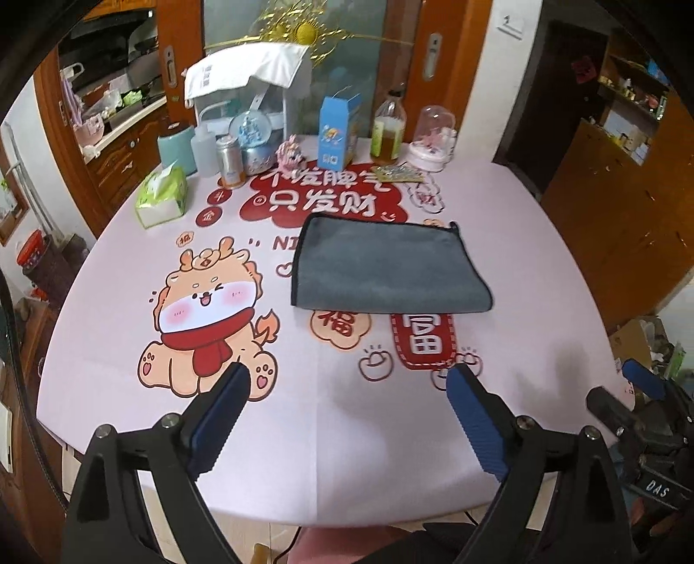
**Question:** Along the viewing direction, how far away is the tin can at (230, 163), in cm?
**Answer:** It's 46.6 cm away.

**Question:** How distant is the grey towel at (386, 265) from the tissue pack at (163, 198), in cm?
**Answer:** Close to 44.5 cm.

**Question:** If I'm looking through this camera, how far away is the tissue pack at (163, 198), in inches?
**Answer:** Depth: 16.1 in.

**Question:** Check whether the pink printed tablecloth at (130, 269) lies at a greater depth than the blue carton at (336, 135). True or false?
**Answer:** False.

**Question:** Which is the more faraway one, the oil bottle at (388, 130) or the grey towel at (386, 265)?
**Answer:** The oil bottle.

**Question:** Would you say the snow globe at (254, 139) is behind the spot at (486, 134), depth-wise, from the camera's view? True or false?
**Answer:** False.

